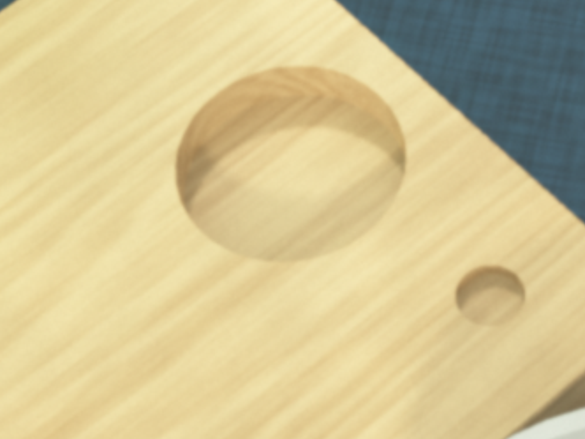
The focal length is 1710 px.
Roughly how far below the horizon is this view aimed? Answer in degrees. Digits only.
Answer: 58
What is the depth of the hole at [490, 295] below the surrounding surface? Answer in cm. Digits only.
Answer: 0.3
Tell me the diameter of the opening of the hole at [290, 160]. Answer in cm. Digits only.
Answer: 4.2
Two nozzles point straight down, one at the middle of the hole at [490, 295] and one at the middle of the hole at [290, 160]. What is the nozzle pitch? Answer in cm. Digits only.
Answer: 4.6
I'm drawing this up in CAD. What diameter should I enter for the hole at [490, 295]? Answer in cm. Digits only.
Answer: 1.2
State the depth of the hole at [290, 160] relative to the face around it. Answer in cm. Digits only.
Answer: 0.9
